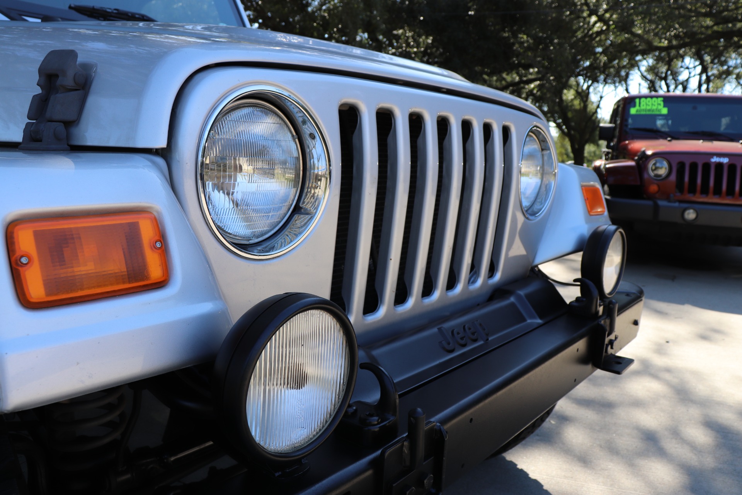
Q1. Before I pick it up, is the suspension spring at (x=84, y=436) wider than 7 centimeters?
A1. Yes.

Q2. Planning a pinch grasp on the chrome headlight bezel at (x=308, y=173): how wide is it in centimetres? Leave out the unit.
A2. 20.5

Q3. How wide must the gripper open to fit around the round auxiliary lamp at (x=284, y=378) in centimetres? Leave out the unit.
A3. 15.0

Q4. What's the distance to the suspension spring at (x=84, y=436) from the camera position in centimetres? Leave out the unit.
A4. 105.4

Q5. Let me know the length of the vertical grille slot at (x=344, y=201). Give it in centimetres. Leave out the unit.
A5. 26.7

